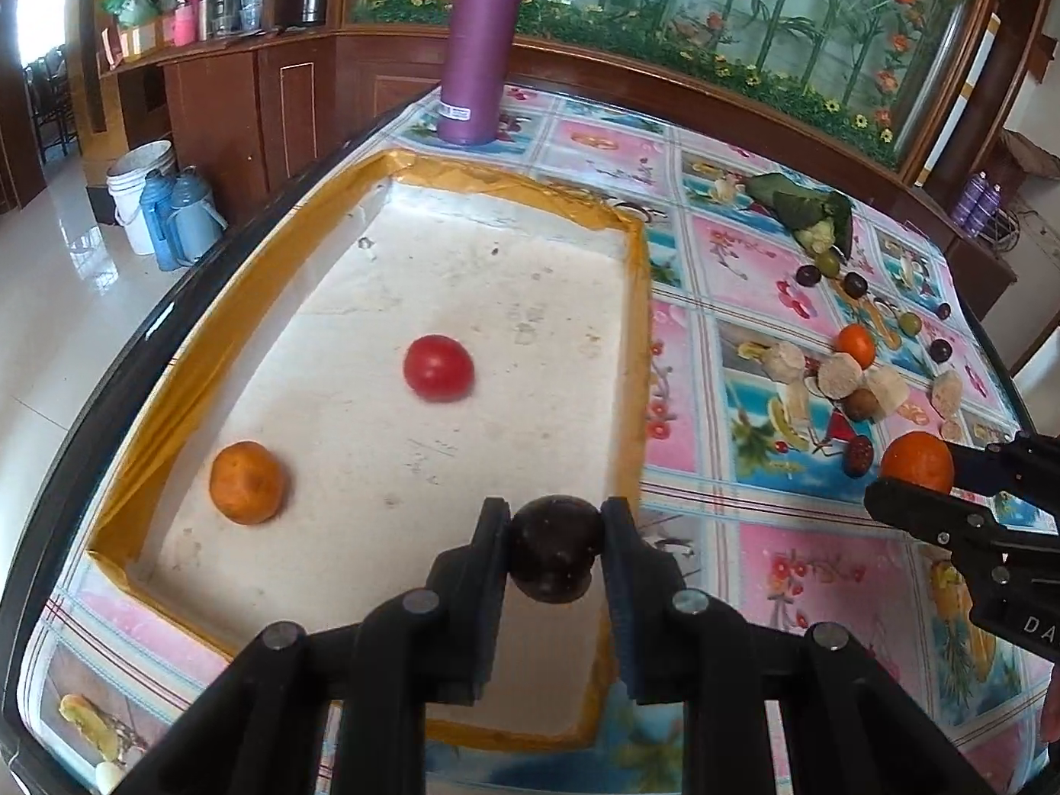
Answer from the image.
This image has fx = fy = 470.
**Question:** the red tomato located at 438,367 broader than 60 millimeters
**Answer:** No.

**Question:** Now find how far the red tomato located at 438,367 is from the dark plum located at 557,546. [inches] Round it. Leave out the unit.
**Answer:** 5

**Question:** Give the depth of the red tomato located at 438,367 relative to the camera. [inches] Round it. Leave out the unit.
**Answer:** 8

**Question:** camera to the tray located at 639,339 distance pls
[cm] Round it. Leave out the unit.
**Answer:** 22

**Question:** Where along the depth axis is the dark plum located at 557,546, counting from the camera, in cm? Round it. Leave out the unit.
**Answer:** 11

